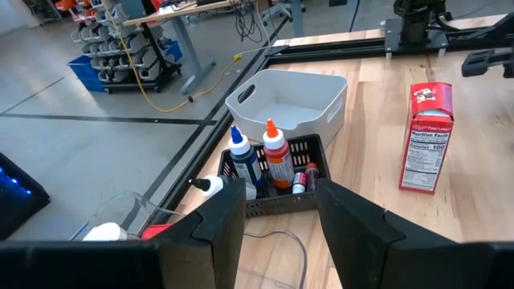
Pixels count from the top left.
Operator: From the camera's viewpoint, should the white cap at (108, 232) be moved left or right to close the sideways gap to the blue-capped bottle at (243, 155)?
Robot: Right
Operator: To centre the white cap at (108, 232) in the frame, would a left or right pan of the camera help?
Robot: Left
